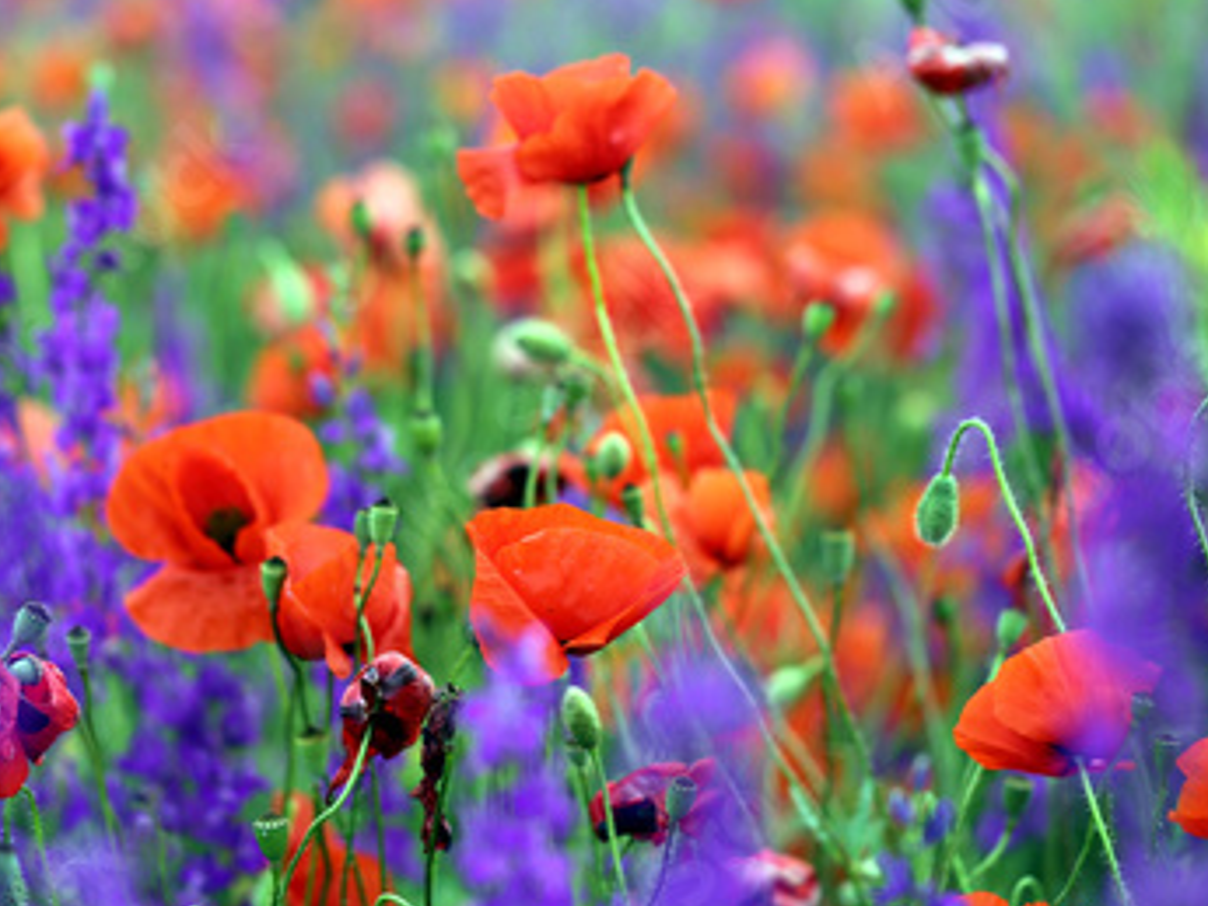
wondering how long the red poppy flower at <211, 522> is approximately 7.2 cm
What distance separates the red poppy flower at <211, 522> from the camera? approximately 78.1 cm
The hairy poppy stem at <653, 480> — depth? approximately 81.8 cm
